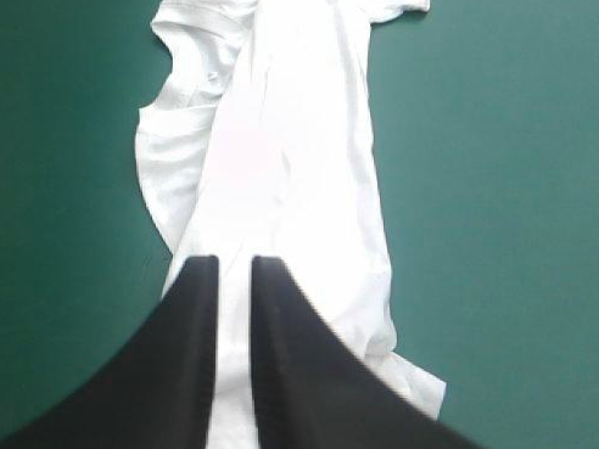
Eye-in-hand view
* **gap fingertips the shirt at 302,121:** 16 in
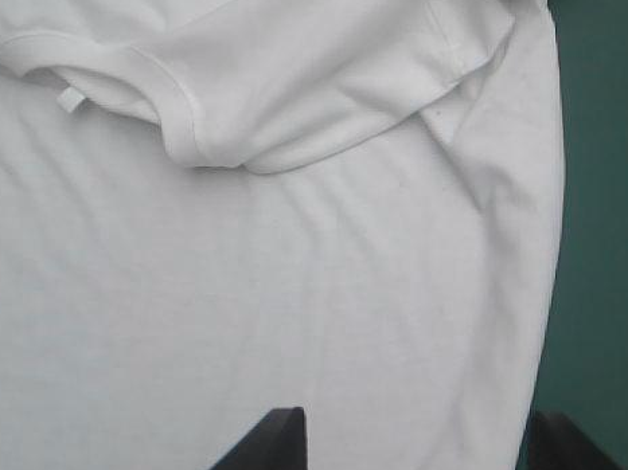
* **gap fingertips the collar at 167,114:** 13 in
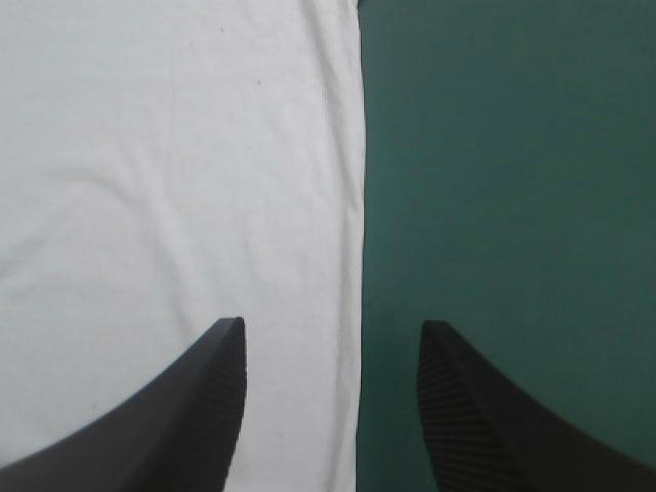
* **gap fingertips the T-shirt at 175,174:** 11 in
